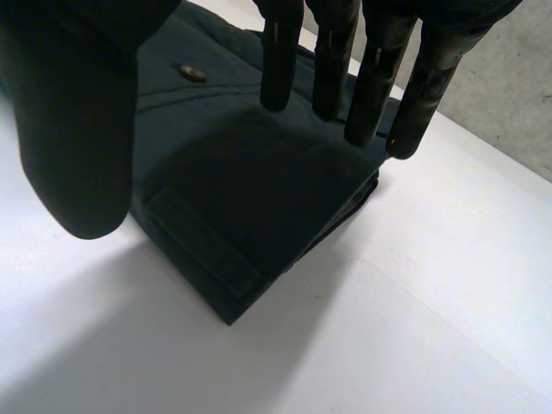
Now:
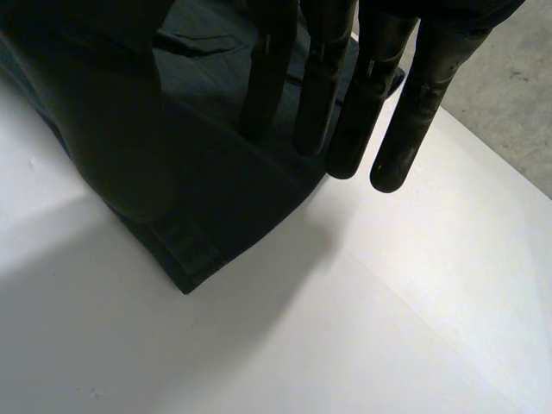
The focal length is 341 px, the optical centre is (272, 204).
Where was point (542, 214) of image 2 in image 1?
out of view
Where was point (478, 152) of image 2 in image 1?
[520, 177]
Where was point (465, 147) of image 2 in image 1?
[506, 173]
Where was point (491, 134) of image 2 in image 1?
[530, 156]
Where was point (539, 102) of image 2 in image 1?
out of view
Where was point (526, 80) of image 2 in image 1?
out of view
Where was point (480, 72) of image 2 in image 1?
[510, 98]
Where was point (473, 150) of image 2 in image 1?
[515, 176]
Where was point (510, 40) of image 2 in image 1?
[537, 66]
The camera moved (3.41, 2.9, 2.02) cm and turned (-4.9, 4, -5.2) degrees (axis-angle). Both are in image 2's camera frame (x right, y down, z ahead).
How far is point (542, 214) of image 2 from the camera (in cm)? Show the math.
Match in image 1: out of view, so can't triangulate
Depth by eye ≈ 54.3 cm
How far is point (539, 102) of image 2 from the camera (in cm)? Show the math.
Match in image 1: out of view, so can't triangulate
Depth by eye ≈ 55.2 cm
